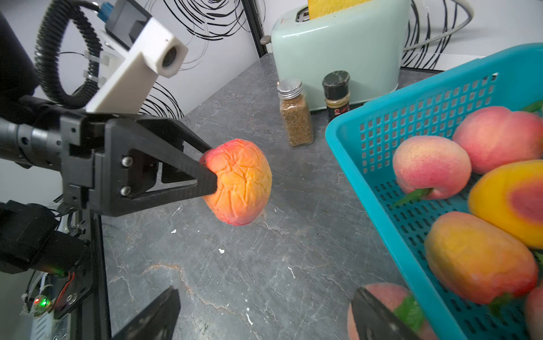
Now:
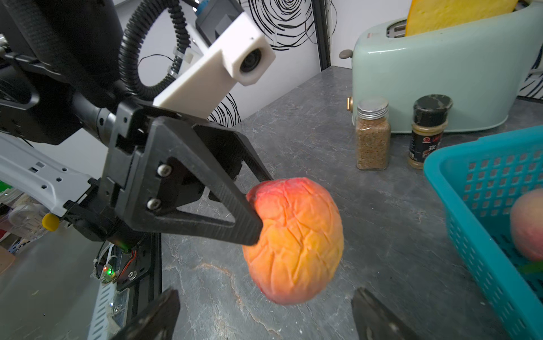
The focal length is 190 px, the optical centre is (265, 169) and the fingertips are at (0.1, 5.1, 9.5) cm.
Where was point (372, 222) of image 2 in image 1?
[303, 190]
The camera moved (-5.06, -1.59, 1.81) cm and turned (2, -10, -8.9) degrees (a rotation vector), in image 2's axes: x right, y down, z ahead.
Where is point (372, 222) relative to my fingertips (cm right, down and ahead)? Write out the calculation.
Same point in image 1: (303, 190)
Lens distortion: small
Corrected for the turn = (303, 190) rotated by (-2, 10, 8.9) degrees = (335, 207)
Disparity in x = 335 − 372 = -37 px
Pixels from centre = 335 − 265 = 70 px
Depth = (focal length × move right − pixels from centre × move ahead) / disparity = (190 × (-5.06) − 70 × 1.81) / (-37) = (-961.4 − 126.7) / (-37) = -1088.1 / (-37) = 29.4 cm
Right of the camera ≈ 16.5 cm
Down from the camera ≈ 7.7 cm
From the fingertips = (right, down, depth) − fingertips = (16.5, 7.7, 29.4) − (0.1, 5.1, 9.5) = (16.4, 2.6, 19.9) cm
Would closing now pinch that exact spot? no
